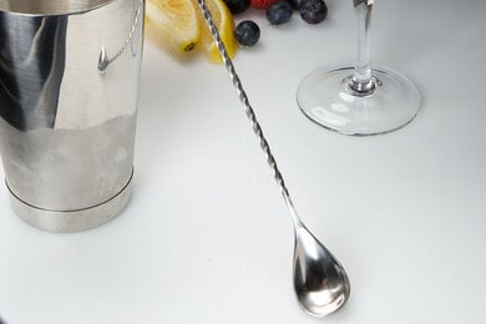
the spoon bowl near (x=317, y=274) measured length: 4.8 cm
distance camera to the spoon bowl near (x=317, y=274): 83.4 cm
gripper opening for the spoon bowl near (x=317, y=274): 2.4 cm
